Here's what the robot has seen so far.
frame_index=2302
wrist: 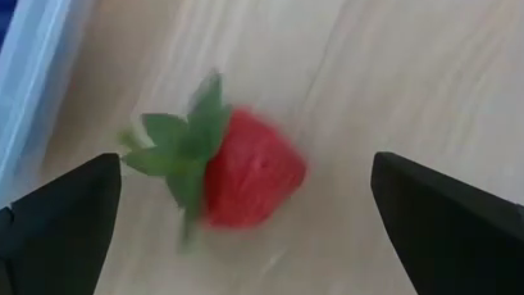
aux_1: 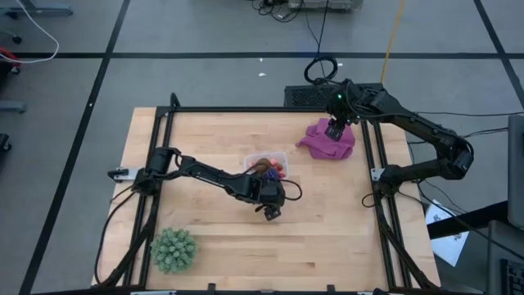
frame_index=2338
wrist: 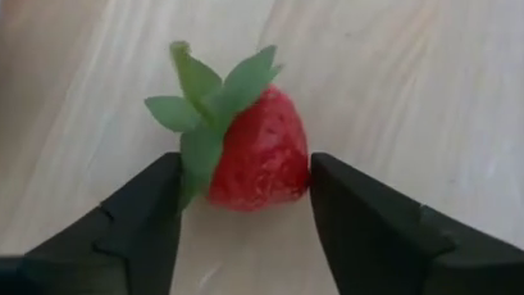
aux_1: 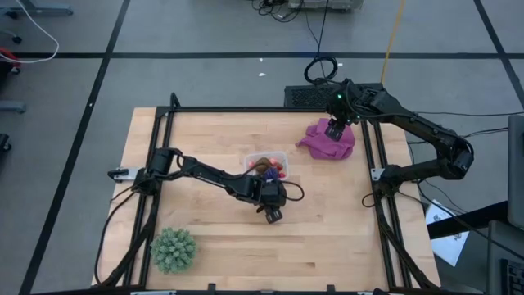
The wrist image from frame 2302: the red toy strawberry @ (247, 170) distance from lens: 10cm
